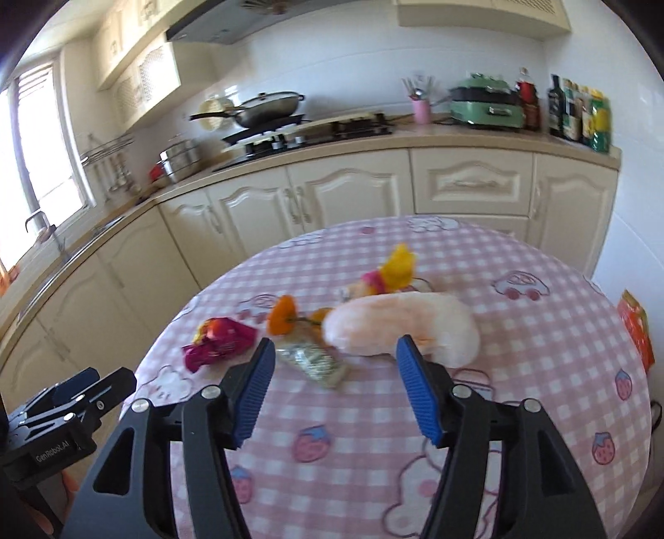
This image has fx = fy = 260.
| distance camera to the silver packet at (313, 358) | 8.2 inches |
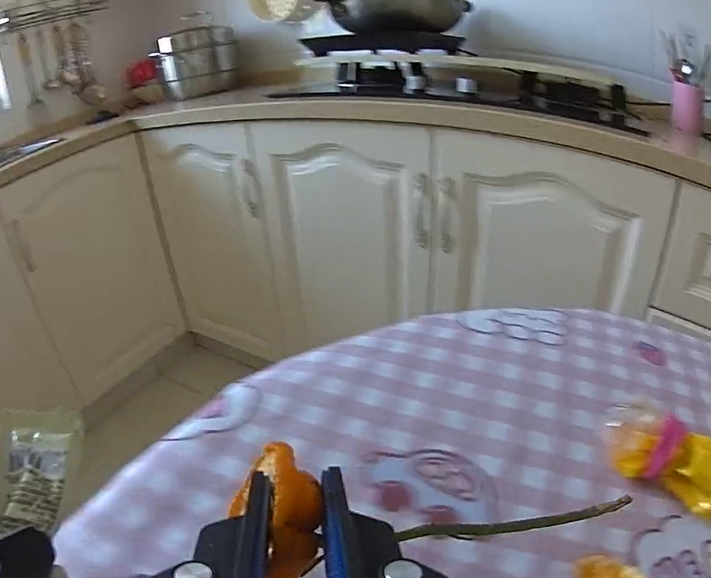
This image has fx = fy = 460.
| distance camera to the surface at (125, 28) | 57.6 inches |
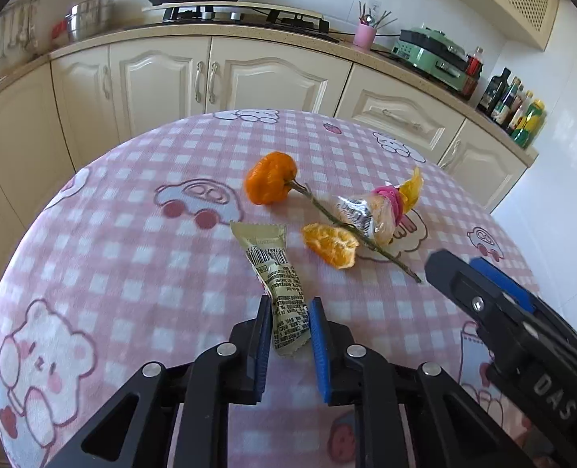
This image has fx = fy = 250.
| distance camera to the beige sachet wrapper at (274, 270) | 5.1 inches |
